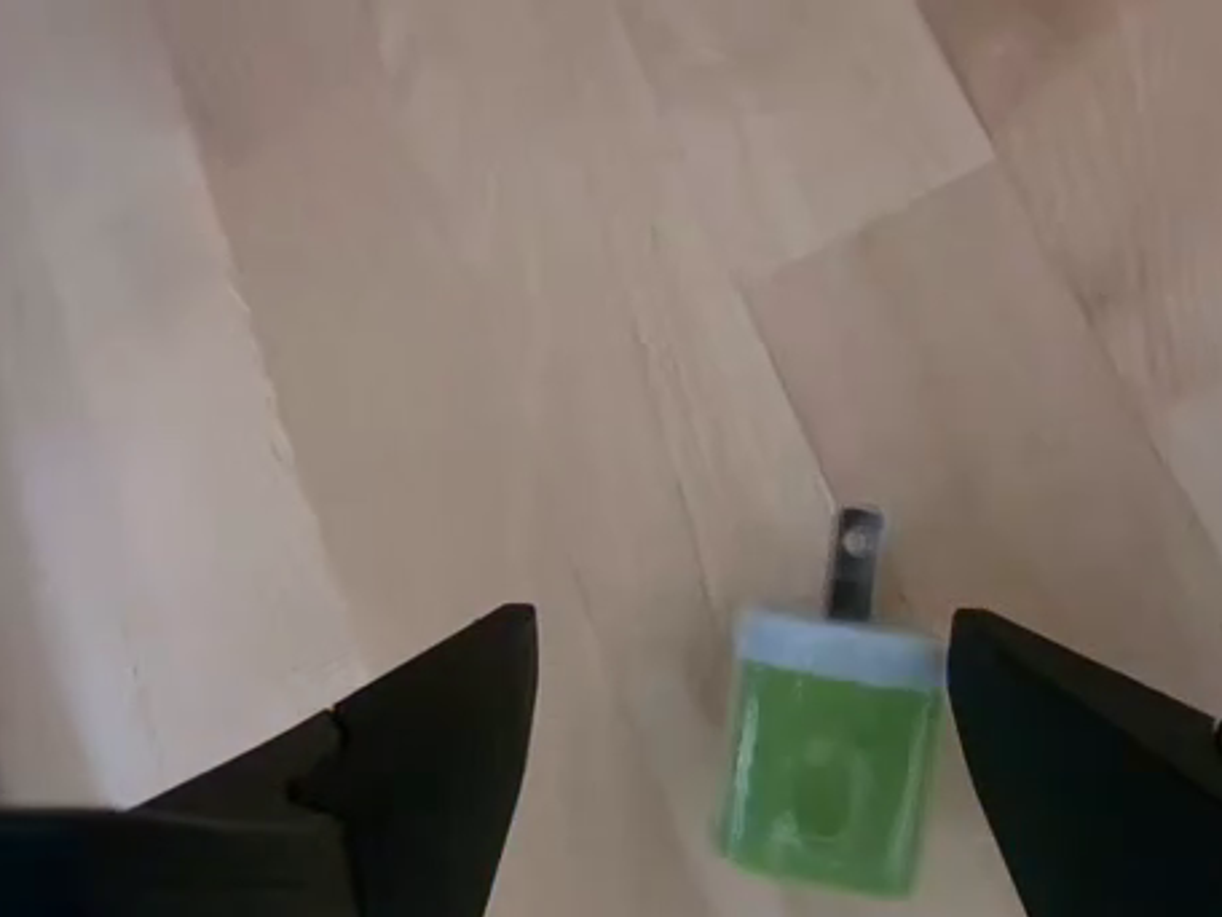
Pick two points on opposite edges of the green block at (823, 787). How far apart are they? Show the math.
Physical size ≈ 3.8 cm
Edges: (812, 881), (844, 626)
Size in pixels = sqrt((844 - 812)^2 + (881 - 626)^2) = 257 px
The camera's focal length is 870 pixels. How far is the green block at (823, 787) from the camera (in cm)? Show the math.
Distance from the camera = focal length * physical size / size in pixels = 870 * 3.8 / 257 = 12.9 cm
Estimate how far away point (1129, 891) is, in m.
0.071
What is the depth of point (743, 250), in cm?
15.7
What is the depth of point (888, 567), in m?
0.143
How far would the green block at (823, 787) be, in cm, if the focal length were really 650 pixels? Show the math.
Distance from the camera = focal length * physical size / size in pixels = 650 * 3.8 / 257 = 9.6 cm
